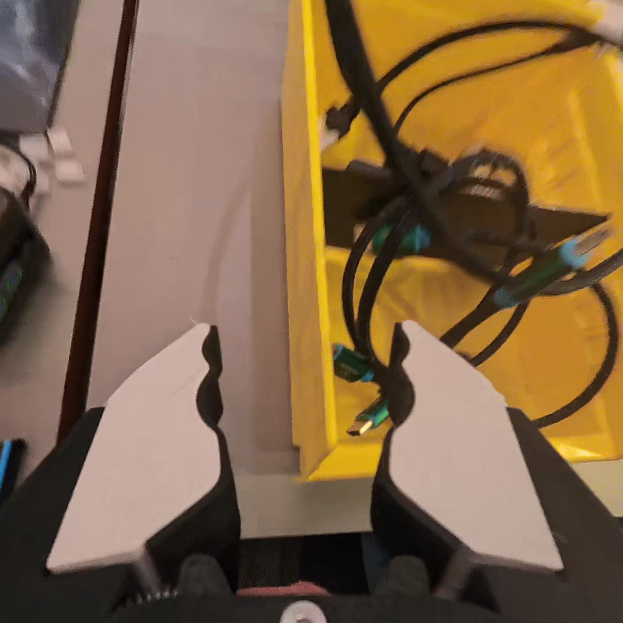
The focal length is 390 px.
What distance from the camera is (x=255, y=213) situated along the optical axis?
0.284 metres

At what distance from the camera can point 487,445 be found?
7.7 cm

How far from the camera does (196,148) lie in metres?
0.289

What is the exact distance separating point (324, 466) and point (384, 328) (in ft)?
0.419

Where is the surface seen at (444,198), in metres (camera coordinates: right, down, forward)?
(0.074, -0.060, 0.227)

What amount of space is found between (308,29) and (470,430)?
0.665 feet

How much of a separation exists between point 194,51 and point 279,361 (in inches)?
9.64

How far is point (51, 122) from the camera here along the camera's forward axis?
27.7 centimetres

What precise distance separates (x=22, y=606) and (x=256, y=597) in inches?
1.31

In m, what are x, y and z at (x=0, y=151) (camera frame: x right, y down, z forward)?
(-0.197, -0.098, 0.259)

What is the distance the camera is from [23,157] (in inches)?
9.99

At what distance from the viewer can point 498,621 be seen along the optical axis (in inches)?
1.79

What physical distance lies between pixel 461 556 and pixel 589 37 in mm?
346

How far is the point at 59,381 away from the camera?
22.1 cm

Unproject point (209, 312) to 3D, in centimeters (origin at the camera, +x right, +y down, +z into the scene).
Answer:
(-6.5, 0.3, 24.9)

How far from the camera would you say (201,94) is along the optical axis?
1.007 feet

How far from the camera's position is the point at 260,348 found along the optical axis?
9.85 inches

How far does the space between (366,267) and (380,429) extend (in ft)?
0.374
